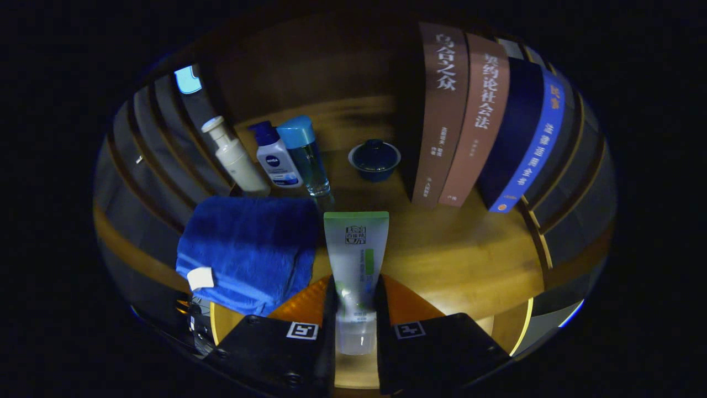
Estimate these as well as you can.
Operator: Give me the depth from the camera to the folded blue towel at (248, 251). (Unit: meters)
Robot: Maybe 0.156 meters.
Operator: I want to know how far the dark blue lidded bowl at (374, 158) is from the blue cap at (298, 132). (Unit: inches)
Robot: They're about 4.4 inches apart.
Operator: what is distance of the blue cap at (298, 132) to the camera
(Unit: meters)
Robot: I'd estimate 0.175 meters.
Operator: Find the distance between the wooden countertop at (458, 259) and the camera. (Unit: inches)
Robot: Somewhere near 7.3 inches.
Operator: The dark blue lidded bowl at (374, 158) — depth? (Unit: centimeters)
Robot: About 24.2 centimeters.
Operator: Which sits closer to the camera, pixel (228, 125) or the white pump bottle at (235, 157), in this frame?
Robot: The white pump bottle at (235, 157), it seems.
